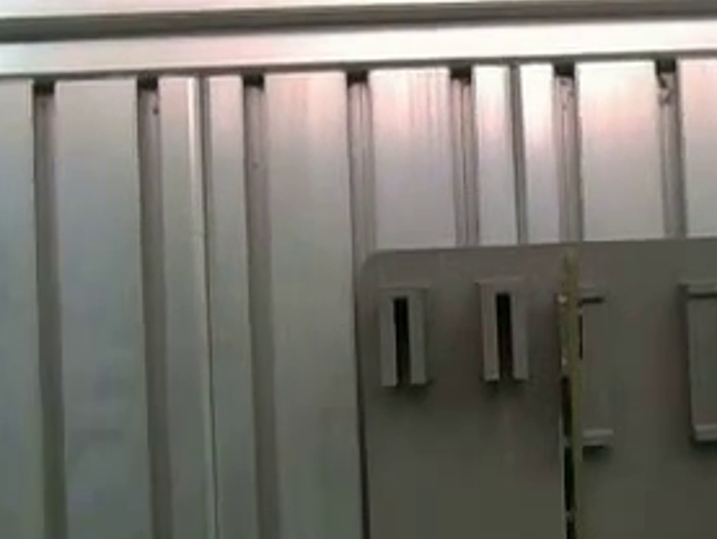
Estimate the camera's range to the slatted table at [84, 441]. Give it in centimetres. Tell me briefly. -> Measured from the camera, the slatted table at [84, 441] is 40.3 centimeters away.
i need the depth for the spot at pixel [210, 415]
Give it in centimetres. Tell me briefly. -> Seen from the camera, the spot at pixel [210, 415] lies at a depth of 39.9 centimeters.
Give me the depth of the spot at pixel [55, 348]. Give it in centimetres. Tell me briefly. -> Looking through the camera, the spot at pixel [55, 348] is about 41.2 centimeters away.
